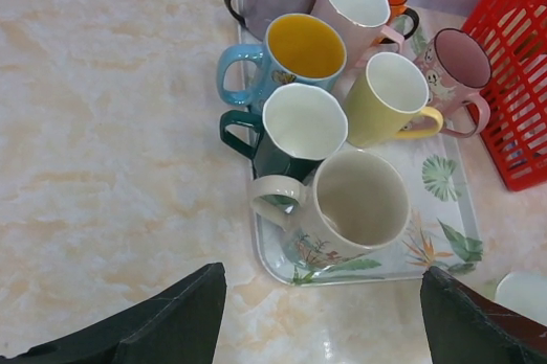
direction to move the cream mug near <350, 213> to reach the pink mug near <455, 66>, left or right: right
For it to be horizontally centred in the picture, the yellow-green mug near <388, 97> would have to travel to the left.
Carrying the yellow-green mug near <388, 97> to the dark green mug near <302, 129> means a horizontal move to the left in the frame.
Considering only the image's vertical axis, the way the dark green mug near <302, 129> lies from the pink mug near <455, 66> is down.
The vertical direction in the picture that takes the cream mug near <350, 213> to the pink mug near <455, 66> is up.
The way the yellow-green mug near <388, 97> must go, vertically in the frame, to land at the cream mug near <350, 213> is down.
